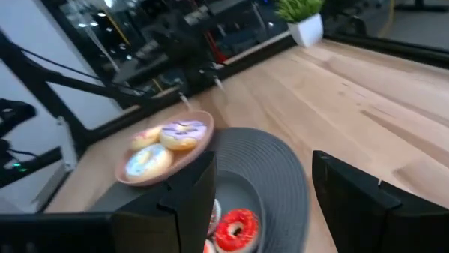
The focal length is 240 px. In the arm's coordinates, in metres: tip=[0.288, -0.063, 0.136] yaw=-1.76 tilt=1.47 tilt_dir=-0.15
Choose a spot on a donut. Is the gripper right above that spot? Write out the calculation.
Donut: at (237, 233)
Where the gripper would land: below the image
Offset right in the image ≈ -0.070 m
Offset up in the image ≈ 0.074 m
Image right, in the arm's axes = (cos(yaw), sin(yaw)) = (cos(-1.76), sin(-1.76)) = (-0.188, -0.982)
Image up, in the arm's axes = (-sin(yaw), cos(yaw)) = (0.982, -0.188)
Move = offset right × image right + offset up × image up = -0.070 × (-0.188, -0.982) + 0.074 × (0.982, -0.188) = (0.086, 0.055) m
New position = tip + move = (0.288, -0.063) + (0.086, 0.055) = (0.374, -0.008) m
Length of the move = √(0.086² + 0.055²) = 0.102 m
Lined up (within 0.02 m)? 0.102 ≥ 0.02, so no
